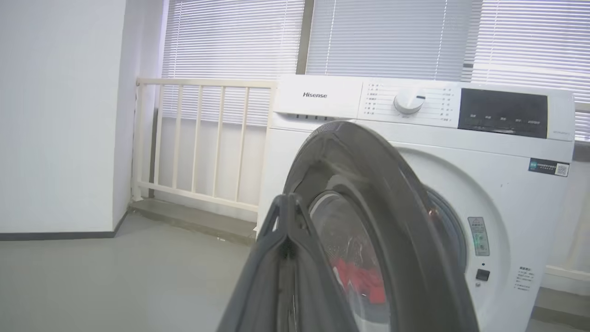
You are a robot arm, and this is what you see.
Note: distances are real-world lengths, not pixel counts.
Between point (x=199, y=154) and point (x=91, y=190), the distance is 591 mm.
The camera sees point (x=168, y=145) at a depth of 1533 mm.
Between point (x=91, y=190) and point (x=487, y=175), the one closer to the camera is point (x=487, y=175).
